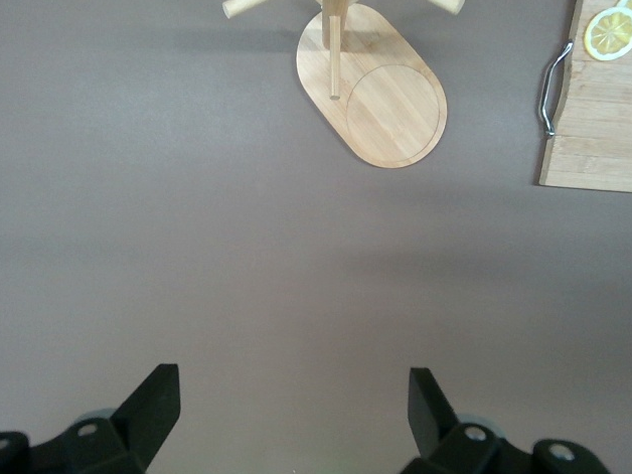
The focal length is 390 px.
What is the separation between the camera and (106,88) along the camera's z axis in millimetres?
505

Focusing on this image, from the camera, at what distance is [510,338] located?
0.578 m

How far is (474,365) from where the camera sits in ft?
1.929

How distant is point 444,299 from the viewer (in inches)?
22.24

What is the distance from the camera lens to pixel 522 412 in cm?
60.5

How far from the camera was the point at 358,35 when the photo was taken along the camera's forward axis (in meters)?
0.479

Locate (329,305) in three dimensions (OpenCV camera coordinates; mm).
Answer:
(20, 100, 569)

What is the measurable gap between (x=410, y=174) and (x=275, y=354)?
1.077 feet

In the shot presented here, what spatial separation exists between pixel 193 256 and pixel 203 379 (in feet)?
0.650

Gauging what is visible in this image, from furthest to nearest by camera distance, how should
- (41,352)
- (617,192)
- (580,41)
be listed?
(41,352) > (617,192) > (580,41)

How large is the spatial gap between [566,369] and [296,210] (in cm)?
47.9

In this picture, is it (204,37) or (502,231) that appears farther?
(502,231)

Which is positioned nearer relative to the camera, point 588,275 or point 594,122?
point 594,122

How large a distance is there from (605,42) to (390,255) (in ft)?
1.201

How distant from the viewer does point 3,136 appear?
519 millimetres

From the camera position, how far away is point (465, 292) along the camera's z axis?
0.562 metres

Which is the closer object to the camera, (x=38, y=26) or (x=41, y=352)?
(x=38, y=26)

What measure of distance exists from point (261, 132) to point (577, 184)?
1.390 ft

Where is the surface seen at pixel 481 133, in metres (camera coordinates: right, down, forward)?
(0.219, -0.137, 0.513)

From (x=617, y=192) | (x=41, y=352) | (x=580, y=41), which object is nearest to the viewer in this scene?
(x=580, y=41)

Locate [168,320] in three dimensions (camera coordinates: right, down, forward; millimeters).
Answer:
(-218, 124, 576)

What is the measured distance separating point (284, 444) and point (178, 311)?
276mm

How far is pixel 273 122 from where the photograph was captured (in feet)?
1.681
